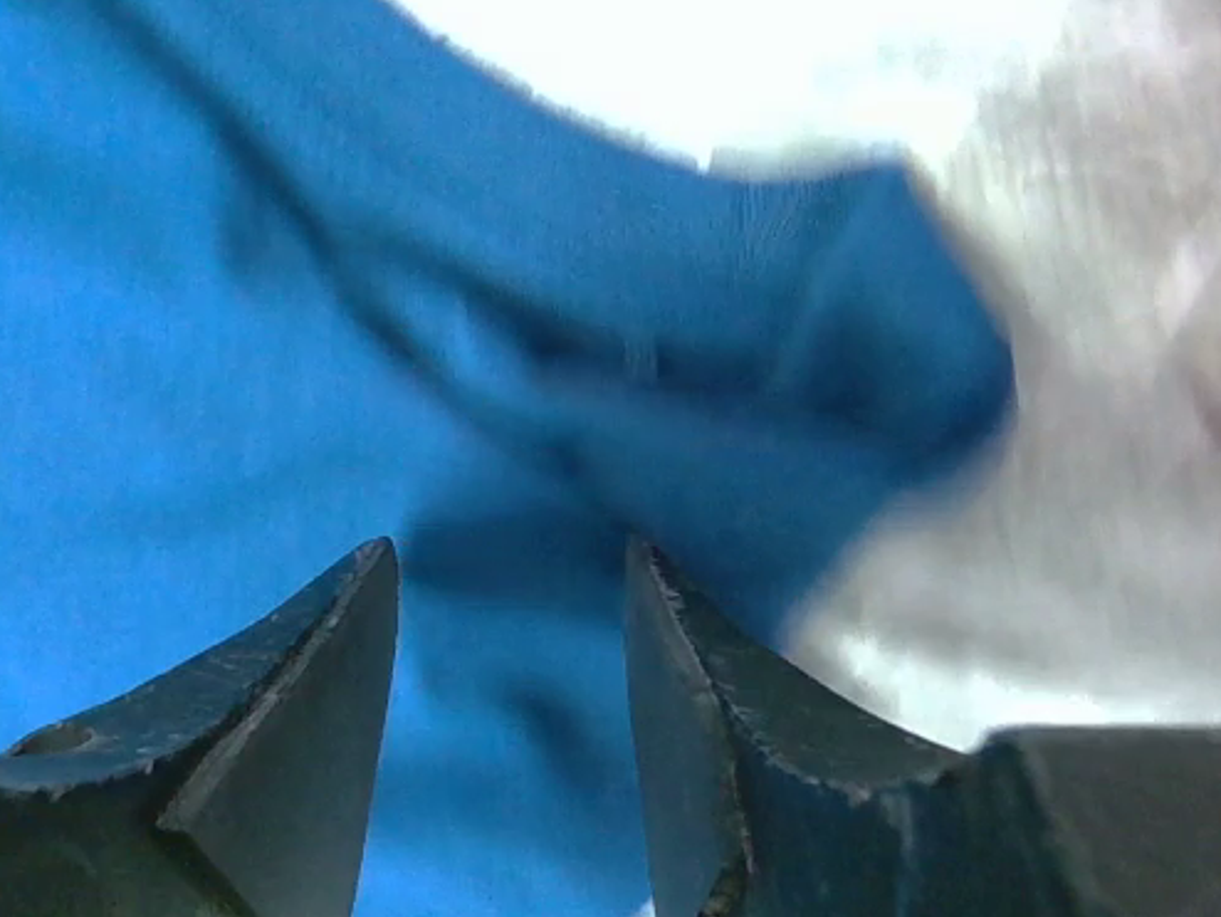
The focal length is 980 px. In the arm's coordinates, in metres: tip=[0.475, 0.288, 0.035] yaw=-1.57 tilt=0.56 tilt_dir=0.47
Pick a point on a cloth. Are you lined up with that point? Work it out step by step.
Cloth: pixel (161, 280)
Going straight down, the gripper lands at: (531, 525)
Error right in the picture ≈ -0.062 m
Error up in the picture ≈ 0.039 m
Picture right, in the arm's axes = (cos(yaw), sin(yaw)) = (cos(-1.57), sin(-1.57)) = (0.001, -1.000)
Picture up, in the arm's axes = (-sin(yaw), cos(yaw)) = (1.000, 0.001)
Move = error right × picture right + error up × picture up = -0.062 × (0.001, -1.000) + 0.039 × (1.000, 0.001) = (0.039, 0.062) m
Goal = tip + move = (0.475, 0.288) + (0.039, 0.062) = (0.514, 0.350) m
Distance to move = √(0.039² + 0.062²) = 0.073 m
Lined up (within 0.02 m)? 0.073 ≥ 0.02, so no
